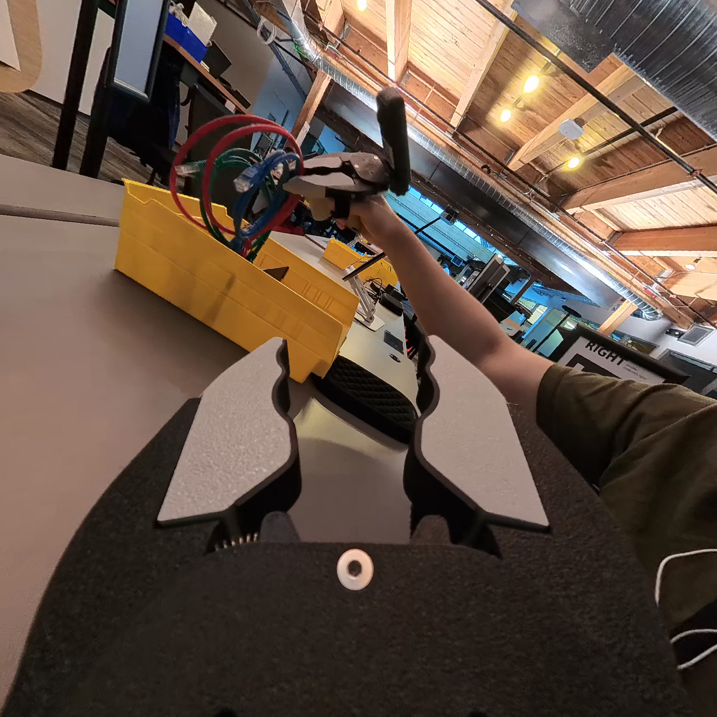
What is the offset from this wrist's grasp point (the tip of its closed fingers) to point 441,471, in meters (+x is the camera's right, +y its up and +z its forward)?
(0.020, -0.035, -0.074)

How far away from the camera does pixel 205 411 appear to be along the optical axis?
0.279 feet

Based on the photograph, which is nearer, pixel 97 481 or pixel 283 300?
pixel 97 481

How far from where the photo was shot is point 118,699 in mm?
37

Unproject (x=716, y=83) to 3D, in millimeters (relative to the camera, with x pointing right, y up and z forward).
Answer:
(2008, 1544, 1686)

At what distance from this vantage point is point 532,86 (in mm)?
3569

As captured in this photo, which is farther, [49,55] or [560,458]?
[49,55]

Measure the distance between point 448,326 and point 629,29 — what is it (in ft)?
8.681

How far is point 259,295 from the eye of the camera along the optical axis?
1.130ft

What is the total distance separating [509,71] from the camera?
3647mm

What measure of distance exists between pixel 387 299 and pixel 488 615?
58.43 inches

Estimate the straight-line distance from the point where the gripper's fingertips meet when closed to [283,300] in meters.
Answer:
0.223

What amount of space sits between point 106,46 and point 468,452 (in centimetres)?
562.7

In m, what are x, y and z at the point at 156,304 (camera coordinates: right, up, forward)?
(-0.236, 0.062, 0.351)

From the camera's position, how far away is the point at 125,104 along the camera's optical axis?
2.062 m

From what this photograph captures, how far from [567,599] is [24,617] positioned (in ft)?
0.643

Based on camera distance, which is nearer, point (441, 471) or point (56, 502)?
point (441, 471)

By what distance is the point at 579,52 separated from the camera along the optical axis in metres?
1.965

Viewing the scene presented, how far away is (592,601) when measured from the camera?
0.049 meters

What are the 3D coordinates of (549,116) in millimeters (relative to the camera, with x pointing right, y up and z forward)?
(2482, 3147, 3909)

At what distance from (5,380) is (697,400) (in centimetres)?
56.8

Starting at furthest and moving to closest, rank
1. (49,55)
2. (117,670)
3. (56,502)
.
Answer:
(49,55) → (56,502) → (117,670)

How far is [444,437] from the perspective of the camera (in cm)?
7.9

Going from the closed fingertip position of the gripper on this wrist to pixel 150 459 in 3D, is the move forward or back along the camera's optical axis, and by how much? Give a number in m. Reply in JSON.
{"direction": "back", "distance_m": 0.073}

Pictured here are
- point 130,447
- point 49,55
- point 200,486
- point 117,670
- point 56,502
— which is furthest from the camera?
point 49,55

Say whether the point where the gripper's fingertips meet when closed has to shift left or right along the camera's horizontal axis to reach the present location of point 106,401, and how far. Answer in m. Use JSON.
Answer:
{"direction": "left", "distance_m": 0.181}

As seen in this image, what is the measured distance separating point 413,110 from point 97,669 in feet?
21.261
